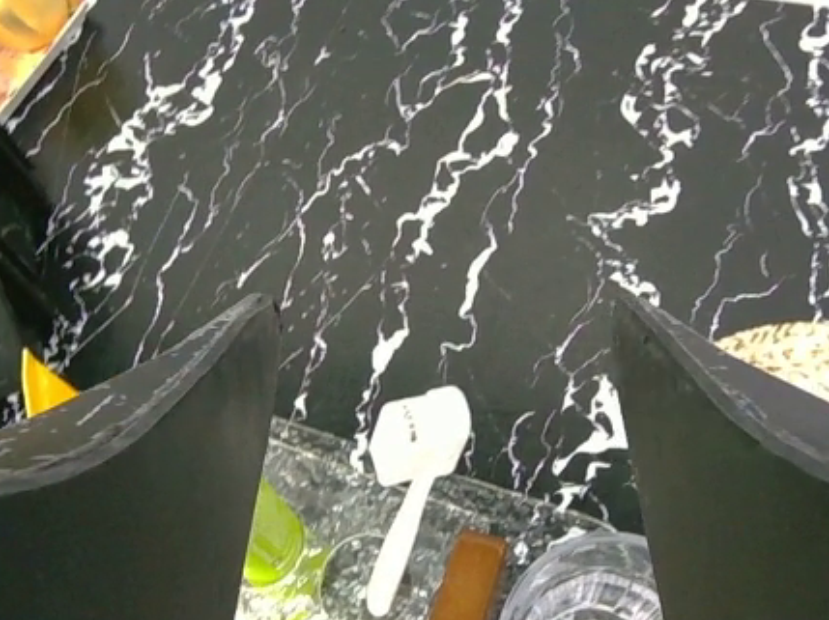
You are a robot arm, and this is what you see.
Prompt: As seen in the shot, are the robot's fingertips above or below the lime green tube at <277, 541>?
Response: above

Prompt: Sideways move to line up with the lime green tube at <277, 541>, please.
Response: 6.5cm left

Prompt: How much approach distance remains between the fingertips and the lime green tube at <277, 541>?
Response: 0.8cm

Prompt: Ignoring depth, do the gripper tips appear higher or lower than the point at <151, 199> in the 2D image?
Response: lower

